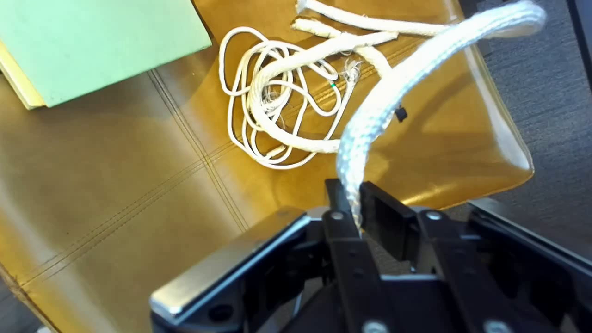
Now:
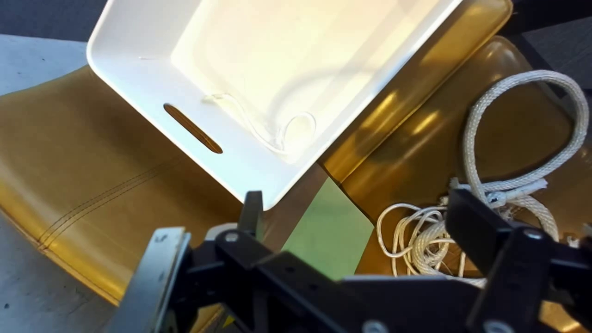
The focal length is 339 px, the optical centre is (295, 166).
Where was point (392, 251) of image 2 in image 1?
[232, 88]
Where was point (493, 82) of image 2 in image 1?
out of view
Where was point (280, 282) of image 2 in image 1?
on the gripper
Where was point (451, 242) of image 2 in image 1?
[294, 89]
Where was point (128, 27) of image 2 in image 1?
out of view
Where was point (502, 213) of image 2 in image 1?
[349, 66]
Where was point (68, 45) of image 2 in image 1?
out of view
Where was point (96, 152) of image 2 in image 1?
out of view
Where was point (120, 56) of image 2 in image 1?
out of view
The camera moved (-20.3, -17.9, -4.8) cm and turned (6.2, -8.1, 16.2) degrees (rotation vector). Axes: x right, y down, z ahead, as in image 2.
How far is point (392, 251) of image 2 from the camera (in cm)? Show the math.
Same point in image 1: (232, 88)
Lens distortion: small
Without the rotation = (232, 88) rotated by (-6.2, 8.1, -16.2) degrees = (267, 140)
Disparity in x = 267 - 392 = -125 px
Pixels from centre = 267 - 295 = -28 px
Depth = (focal length * move right - pixels from centre * move ahead) / disparity = (339 * (-20.3) - (-28) * (-4.8)) / (-125) = (-6881.7 - 134.4) / (-125) = -7016.1 / (-125) = 56.1 cm
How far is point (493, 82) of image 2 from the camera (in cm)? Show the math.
Same point in image 1: out of view, so can't triangulate
Depth ~ 45.4 cm
